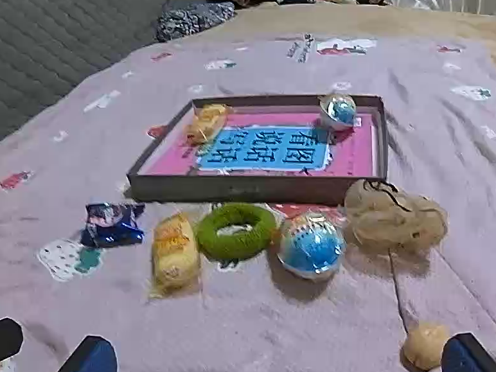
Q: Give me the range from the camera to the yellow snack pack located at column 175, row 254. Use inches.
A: Estimated at 12.9 in.
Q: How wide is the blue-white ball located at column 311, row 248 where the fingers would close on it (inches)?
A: Around 2.0 in across.
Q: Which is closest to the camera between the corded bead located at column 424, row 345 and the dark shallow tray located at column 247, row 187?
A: The corded bead is in front.
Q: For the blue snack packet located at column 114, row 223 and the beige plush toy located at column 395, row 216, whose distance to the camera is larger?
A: Looks like the blue snack packet.
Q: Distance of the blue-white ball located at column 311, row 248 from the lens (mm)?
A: Its depth is about 292 mm.
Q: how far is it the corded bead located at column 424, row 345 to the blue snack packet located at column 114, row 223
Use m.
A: About 0.312 m.
